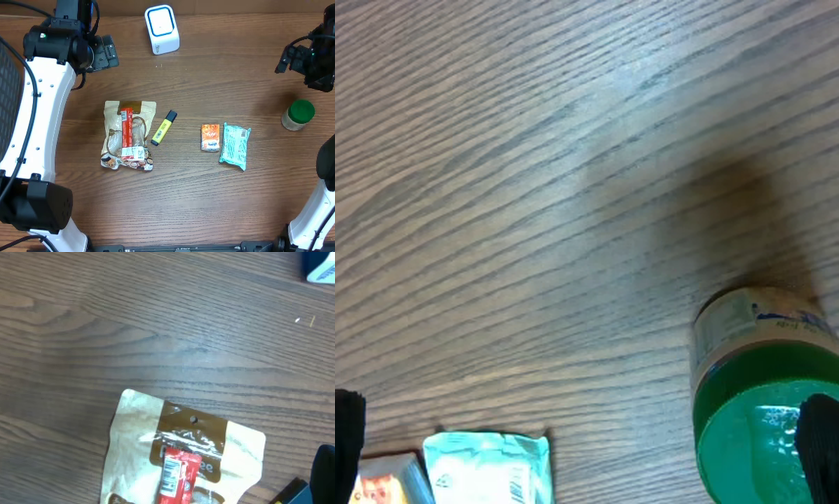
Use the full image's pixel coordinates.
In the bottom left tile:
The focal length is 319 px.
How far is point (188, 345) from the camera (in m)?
0.331
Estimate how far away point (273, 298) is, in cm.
33.6
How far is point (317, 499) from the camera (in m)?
0.085
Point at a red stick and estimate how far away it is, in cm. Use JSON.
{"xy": [179, 470], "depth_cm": 29.1}
